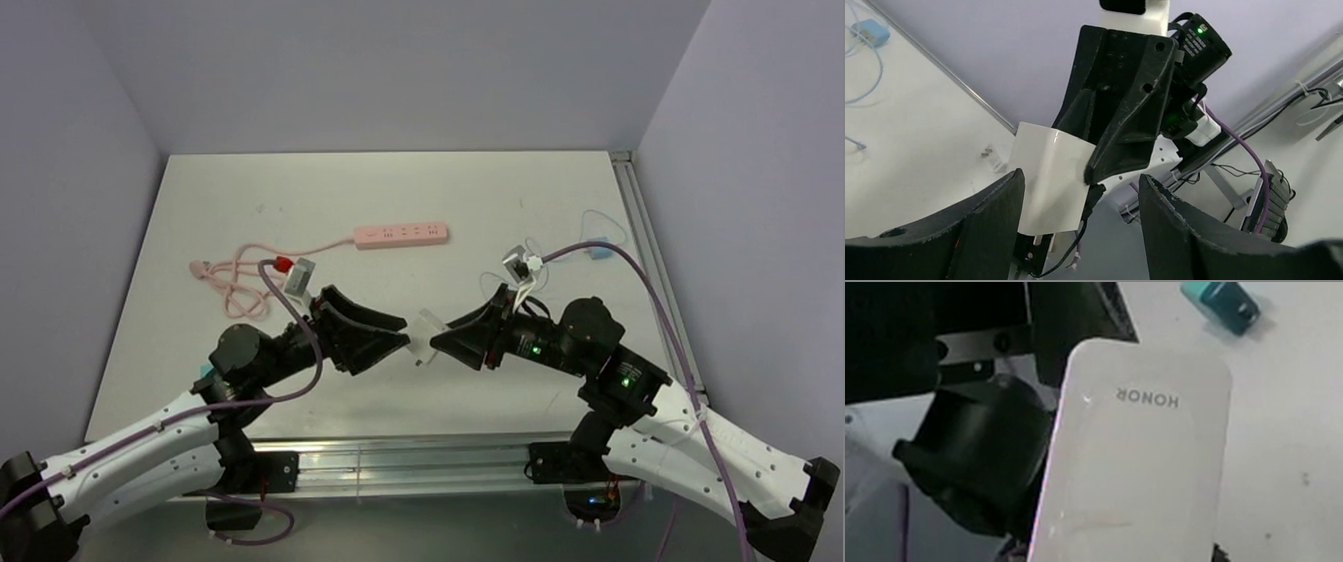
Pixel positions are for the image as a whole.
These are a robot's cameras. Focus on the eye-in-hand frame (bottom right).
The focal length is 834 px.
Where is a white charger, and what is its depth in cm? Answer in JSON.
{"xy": [1132, 476], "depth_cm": 13.5}
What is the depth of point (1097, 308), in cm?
18.3
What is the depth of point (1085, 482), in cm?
13.4
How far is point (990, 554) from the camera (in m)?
0.661
